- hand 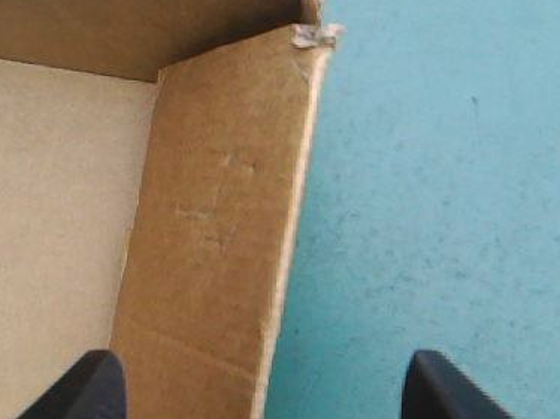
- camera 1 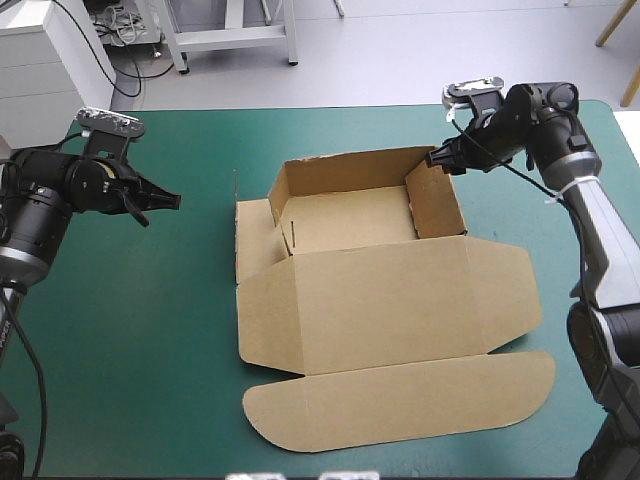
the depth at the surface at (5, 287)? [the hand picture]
about 272 mm
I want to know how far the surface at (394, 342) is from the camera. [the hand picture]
about 286 mm
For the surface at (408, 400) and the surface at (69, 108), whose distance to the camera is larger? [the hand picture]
the surface at (69, 108)
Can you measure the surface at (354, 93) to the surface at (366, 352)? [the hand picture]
about 103 mm
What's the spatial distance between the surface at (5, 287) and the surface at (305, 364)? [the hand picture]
about 117 mm
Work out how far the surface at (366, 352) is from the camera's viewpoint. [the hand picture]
about 285 mm
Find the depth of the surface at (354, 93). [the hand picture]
about 297 mm
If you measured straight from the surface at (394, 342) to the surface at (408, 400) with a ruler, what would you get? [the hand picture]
about 173 mm
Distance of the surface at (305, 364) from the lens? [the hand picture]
about 284 mm
